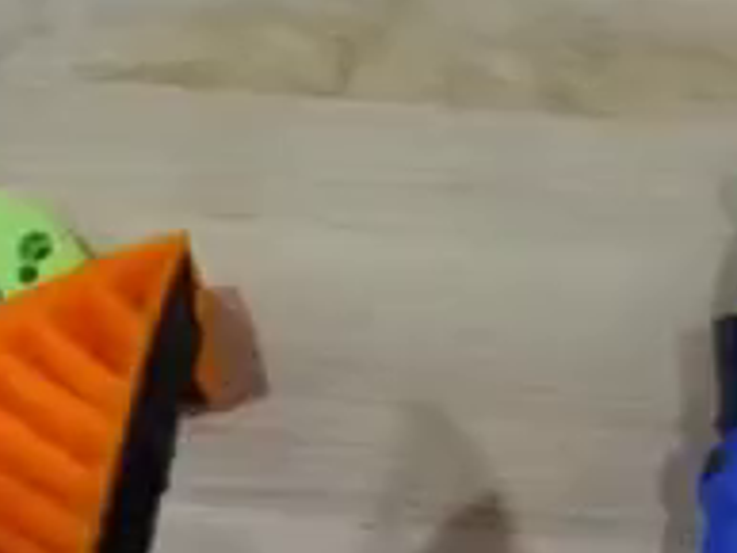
How far from the spot at (223,146) is the spot at (292,425)? Use m.
Answer: Roughly 0.096 metres in a straight line.
how far away is the spot at (402,40) from the camera in this shot
Use m.
Answer: The depth is 0.467 metres.
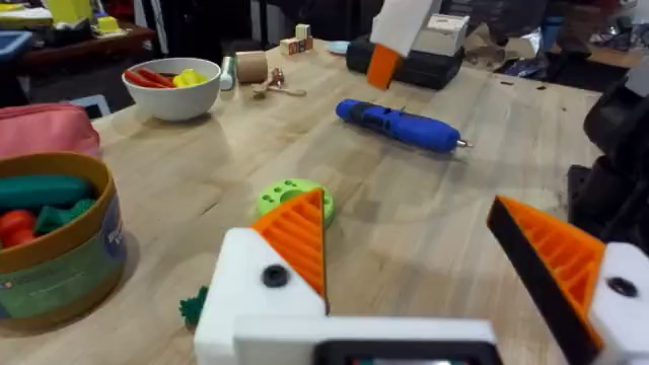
How far from the spot at (176,286) is the spot at (487,186)? Use m.
Answer: Roughly 0.402 metres in a straight line.
how far away is the spot at (207,129) from the camera in this shot
Use m.
Answer: The depth is 0.596 metres.
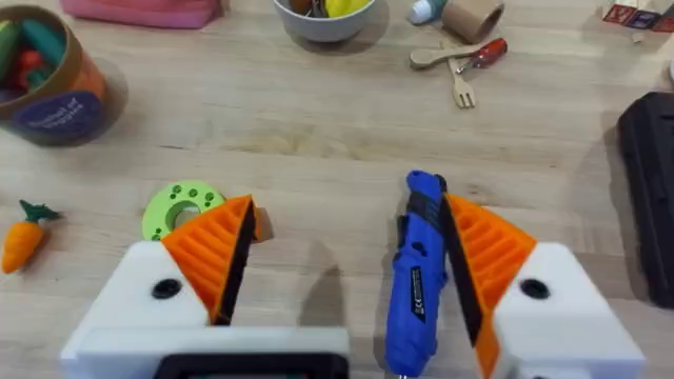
How far from the spot at (621,46) is the spot at (582,341)? Use m.
Answer: Roughly 0.572 metres in a straight line.
how far away is the spot at (306,313) from the camera in this shot
Use m.
Answer: The depth is 0.390 metres.
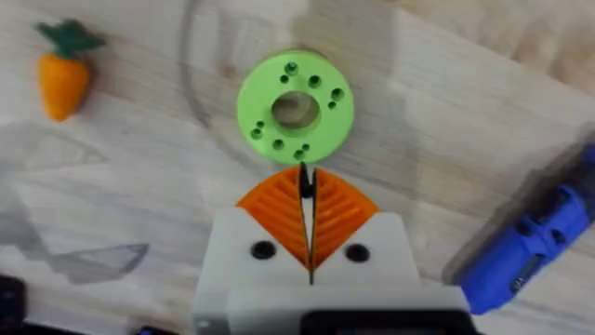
How far from the spot at (85,55) is the spot at (104,115)? Use m.
Answer: Roughly 0.048 metres in a straight line.
how far away is the spot at (347,64) from the camera in this shot
Use m.
Answer: The depth is 0.257 metres.
